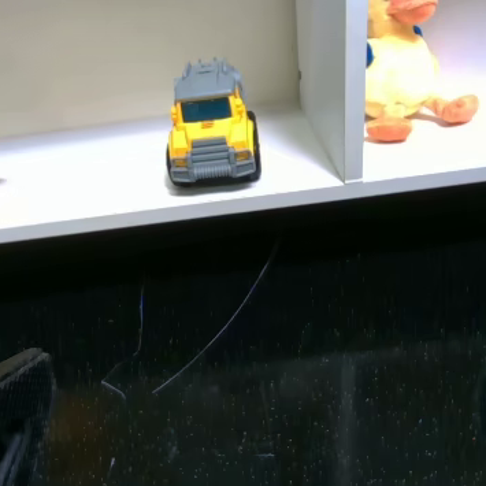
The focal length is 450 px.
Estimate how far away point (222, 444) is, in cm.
25.4
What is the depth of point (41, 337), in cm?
34.6
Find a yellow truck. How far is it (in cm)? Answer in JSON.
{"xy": [212, 152], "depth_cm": 28.4}
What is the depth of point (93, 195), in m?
0.32
